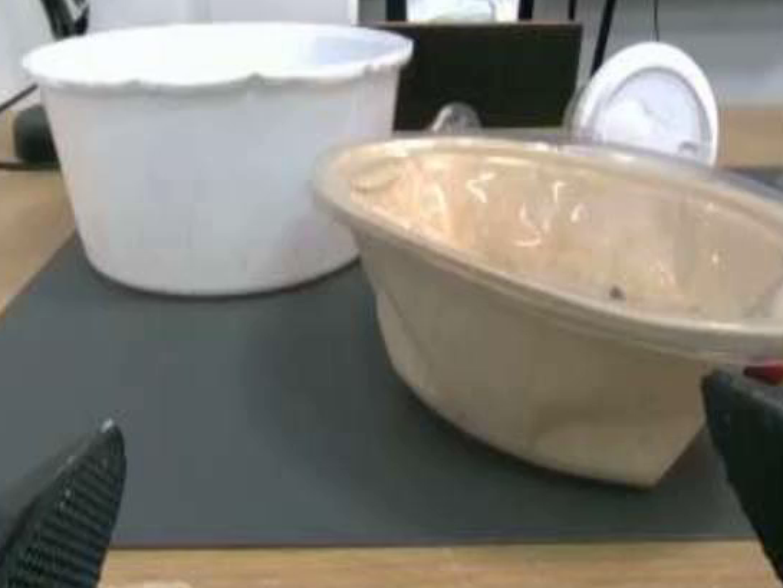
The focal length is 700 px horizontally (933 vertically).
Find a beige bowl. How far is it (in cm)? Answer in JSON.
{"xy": [559, 328], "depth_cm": 21.1}
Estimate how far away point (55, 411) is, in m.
0.300
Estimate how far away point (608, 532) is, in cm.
23.4
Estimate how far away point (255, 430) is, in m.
0.286
